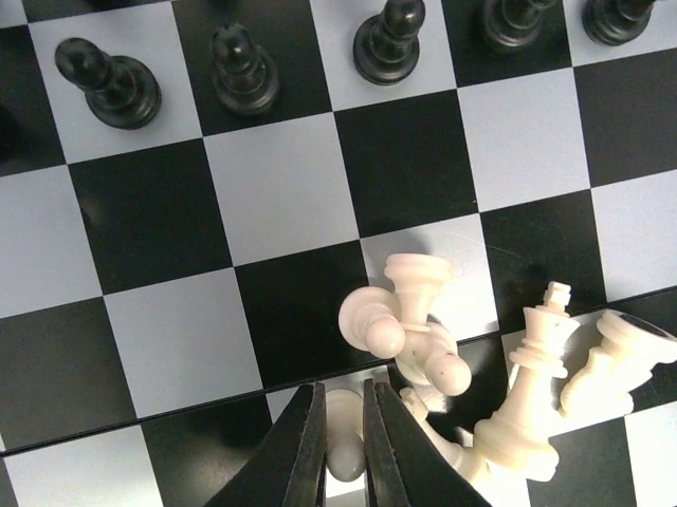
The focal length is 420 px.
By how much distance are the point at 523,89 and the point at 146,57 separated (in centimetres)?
9.2

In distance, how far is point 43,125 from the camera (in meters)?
0.094

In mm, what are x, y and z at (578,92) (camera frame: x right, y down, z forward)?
(61, -43, 106)

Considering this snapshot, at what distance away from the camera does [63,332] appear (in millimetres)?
98

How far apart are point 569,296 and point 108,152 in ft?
0.379

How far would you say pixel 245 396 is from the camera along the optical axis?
4.09 inches

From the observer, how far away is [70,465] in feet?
0.331

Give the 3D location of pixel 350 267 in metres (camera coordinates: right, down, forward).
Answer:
(0.002, 0.003, 0.104)

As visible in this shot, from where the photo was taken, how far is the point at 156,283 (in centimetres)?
9.9

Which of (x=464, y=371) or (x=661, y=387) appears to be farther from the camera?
(x=661, y=387)

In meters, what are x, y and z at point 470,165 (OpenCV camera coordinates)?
(0.032, -0.023, 0.105)

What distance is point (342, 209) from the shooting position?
102 millimetres

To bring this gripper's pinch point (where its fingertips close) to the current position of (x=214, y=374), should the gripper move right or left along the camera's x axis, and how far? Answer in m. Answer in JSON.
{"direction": "left", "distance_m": 0.033}

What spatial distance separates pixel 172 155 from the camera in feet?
0.319

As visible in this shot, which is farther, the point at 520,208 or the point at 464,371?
the point at 520,208

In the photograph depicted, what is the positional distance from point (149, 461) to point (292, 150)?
0.279ft

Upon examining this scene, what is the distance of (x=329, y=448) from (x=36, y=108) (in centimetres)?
10.1

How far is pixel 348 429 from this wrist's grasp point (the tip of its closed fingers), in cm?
1.1

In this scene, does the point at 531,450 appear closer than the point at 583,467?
Yes

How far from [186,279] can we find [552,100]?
0.103 m

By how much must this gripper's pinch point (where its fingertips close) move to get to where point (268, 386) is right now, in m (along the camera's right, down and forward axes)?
(-0.019, -0.002, 0.009)

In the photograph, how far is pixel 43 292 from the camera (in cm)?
9.7

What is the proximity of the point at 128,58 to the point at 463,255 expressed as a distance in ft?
0.297

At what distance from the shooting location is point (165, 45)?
0.312 ft

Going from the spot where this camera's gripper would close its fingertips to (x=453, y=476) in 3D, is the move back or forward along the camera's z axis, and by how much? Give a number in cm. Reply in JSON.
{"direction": "back", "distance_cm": 3.9}
